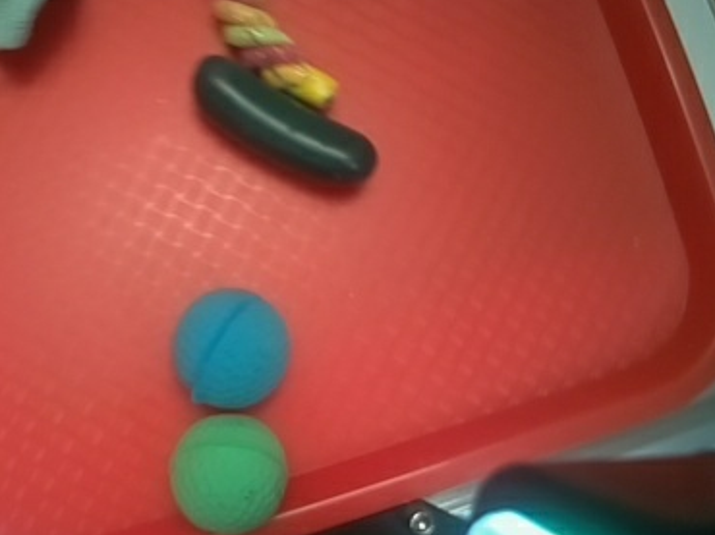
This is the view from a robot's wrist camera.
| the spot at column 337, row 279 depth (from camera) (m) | 0.24 |
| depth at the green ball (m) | 0.19 |
